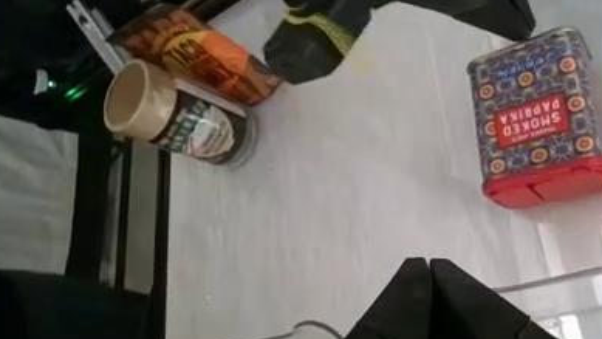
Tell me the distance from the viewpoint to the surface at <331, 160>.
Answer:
40.6 cm.
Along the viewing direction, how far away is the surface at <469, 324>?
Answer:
7.0 cm.
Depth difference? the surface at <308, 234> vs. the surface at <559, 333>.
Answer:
14.4 cm.
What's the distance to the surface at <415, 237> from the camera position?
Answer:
33.6 cm.
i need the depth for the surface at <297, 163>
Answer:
43.0 cm.
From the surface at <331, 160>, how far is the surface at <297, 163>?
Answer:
3.7 cm.
